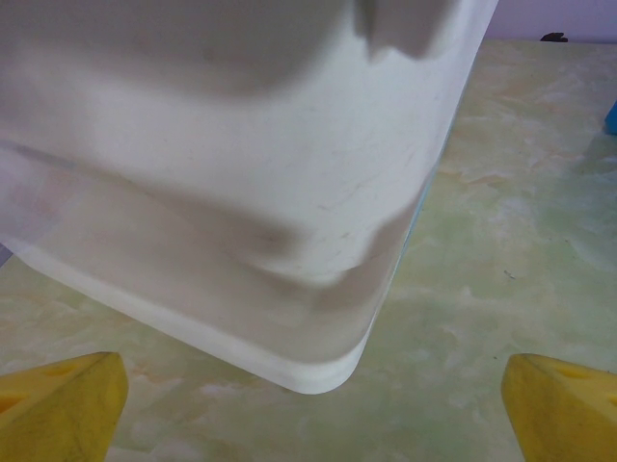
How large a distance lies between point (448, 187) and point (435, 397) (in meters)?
0.13

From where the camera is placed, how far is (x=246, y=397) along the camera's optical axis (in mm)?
156

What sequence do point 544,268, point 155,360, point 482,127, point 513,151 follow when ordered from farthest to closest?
1. point 482,127
2. point 513,151
3. point 544,268
4. point 155,360

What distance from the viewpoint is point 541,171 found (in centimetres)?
24.0

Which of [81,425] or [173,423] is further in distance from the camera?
[173,423]

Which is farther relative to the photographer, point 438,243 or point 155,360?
point 438,243

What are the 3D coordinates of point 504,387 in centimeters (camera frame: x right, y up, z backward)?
(4.9, -3.9, -9.4)

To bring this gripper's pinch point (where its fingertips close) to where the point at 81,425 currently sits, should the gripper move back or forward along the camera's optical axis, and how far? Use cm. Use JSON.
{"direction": "back", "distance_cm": 1.7}

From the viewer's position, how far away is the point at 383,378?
15.9 centimetres

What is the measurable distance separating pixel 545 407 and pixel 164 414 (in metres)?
0.14

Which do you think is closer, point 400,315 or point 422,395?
point 422,395

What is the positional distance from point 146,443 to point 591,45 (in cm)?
46.8

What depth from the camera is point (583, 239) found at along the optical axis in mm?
202

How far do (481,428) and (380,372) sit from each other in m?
0.04

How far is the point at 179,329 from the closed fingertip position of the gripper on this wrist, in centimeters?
7.9

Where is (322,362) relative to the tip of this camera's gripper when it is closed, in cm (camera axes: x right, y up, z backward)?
(0.4, -1.4, -3.1)

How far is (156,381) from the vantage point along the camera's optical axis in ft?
0.53

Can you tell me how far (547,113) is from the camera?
0.931 ft

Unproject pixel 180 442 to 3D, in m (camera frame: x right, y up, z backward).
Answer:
(-0.050, -0.082, -0.146)

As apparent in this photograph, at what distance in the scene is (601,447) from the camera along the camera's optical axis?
2.52 inches

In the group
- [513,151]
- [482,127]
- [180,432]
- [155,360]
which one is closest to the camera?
[180,432]

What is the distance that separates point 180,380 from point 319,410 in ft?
0.20

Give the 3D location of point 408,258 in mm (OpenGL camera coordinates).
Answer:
(53, -15, -200)

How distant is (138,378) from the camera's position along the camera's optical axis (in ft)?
0.54

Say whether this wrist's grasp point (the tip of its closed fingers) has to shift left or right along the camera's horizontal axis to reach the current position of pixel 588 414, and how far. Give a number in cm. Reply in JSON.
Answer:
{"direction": "right", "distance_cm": 4.8}

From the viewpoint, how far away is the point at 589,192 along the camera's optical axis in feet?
0.74

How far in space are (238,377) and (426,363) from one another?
0.08 m
